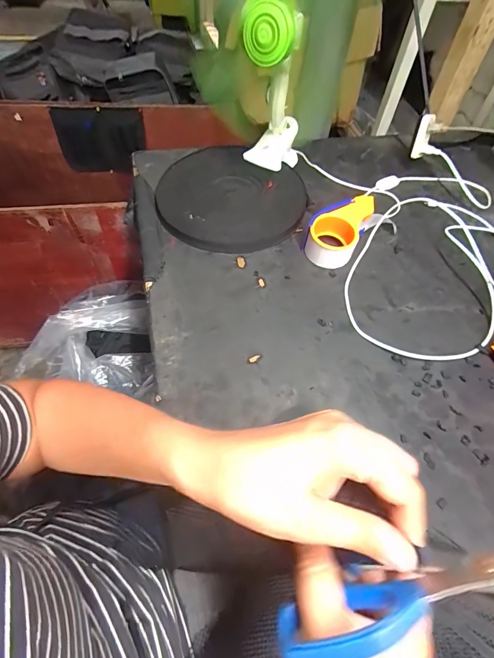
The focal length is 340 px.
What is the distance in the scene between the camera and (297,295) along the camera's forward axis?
54.4cm

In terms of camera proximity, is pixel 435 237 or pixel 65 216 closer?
pixel 435 237

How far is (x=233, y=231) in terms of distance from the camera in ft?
1.94

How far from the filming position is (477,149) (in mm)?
819

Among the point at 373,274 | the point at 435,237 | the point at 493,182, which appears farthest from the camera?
the point at 493,182

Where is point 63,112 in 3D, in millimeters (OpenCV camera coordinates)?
(-652, -772, 1199)

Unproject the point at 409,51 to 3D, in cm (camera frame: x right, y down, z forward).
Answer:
(48.1, -82.1, 99.5)

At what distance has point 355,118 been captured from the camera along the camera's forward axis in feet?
4.33

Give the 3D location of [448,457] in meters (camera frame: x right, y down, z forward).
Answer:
(0.244, 0.155, 0.408)

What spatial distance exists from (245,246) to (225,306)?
0.423 feet

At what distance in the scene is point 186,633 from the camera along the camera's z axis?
304mm

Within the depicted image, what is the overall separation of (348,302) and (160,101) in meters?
1.22

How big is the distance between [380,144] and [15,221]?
94.6 cm

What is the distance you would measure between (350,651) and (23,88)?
190.2 cm

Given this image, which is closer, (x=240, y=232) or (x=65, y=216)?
(x=240, y=232)

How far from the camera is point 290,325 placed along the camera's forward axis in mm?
506

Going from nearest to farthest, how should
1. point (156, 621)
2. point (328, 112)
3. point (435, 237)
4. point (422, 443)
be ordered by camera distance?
point (156, 621), point (422, 443), point (435, 237), point (328, 112)

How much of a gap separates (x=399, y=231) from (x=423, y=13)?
76.9 cm

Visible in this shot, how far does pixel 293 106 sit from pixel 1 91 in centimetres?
104.0

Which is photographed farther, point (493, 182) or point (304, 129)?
point (304, 129)

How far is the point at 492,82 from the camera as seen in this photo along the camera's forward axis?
123.4 centimetres

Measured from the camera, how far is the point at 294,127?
2.318 feet

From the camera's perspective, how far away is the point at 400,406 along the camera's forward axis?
1.458 ft
